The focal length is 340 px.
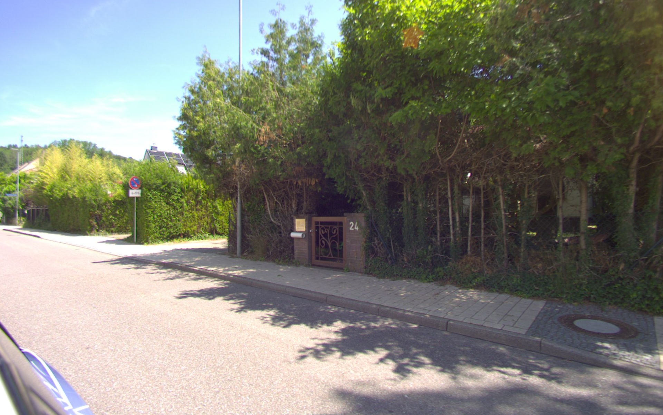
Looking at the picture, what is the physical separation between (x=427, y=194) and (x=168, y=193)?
1284 centimetres

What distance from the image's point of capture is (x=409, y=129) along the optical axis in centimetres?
642

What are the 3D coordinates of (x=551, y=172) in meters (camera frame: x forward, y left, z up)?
(5.70, -3.73, 0.55)

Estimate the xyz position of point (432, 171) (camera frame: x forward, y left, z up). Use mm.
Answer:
(6670, -2046, 656)

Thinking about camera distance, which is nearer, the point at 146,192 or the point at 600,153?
the point at 600,153

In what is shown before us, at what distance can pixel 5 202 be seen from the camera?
135 feet

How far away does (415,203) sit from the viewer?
706 centimetres

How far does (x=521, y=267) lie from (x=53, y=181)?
31858mm

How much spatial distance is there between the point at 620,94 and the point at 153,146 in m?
41.8

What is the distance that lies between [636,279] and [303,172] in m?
6.48

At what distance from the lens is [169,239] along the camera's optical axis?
15.9 meters

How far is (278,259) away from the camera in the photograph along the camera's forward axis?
9.34 m

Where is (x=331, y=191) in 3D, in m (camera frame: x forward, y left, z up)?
(10.21, -0.15, 0.43)

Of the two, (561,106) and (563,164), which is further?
(563,164)

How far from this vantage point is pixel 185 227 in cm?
1635

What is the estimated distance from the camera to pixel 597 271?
5.02 meters

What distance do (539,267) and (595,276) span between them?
77 centimetres

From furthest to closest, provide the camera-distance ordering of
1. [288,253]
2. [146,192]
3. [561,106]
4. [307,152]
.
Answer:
[146,192], [288,253], [307,152], [561,106]

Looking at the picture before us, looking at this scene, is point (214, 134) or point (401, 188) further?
point (214, 134)

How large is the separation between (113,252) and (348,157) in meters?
10.4

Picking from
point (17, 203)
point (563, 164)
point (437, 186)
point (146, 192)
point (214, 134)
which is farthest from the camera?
point (17, 203)

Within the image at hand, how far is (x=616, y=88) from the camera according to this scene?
4.11 meters

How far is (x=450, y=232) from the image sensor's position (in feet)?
23.3
